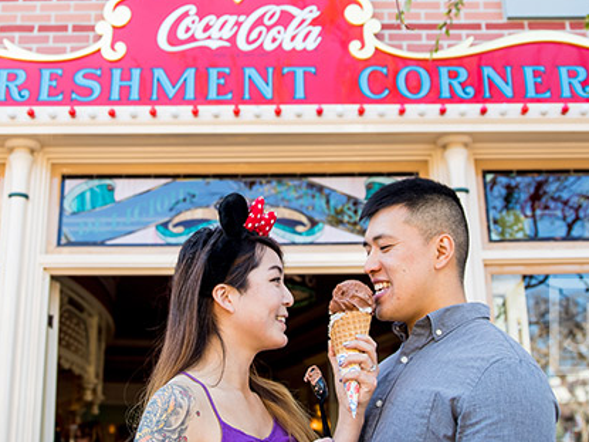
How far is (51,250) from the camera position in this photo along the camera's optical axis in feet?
21.0

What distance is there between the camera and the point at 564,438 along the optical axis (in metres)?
6.34

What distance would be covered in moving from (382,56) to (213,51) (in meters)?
1.19

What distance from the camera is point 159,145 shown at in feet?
21.1

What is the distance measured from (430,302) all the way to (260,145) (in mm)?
3709

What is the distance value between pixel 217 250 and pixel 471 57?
3886mm

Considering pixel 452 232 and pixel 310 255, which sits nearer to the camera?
pixel 452 232

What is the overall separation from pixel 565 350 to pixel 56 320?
360 centimetres

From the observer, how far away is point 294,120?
244 inches

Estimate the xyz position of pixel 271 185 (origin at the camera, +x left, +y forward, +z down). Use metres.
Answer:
(0.17, 6.60, -0.26)

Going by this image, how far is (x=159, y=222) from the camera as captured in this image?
6.49 meters

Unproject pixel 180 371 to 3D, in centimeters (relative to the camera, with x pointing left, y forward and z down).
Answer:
(36, 289, 47)

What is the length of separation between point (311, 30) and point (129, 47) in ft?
4.24

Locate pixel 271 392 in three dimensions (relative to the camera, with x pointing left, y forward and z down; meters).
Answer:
(0.08, 3.15, 0.58)

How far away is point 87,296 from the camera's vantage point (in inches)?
364

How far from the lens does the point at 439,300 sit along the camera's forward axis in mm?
2910

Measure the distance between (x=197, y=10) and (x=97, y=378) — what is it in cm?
648

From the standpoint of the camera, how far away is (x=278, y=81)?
20.6 feet

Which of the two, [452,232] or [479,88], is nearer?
[452,232]

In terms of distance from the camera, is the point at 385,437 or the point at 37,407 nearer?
the point at 385,437

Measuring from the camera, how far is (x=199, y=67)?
632cm
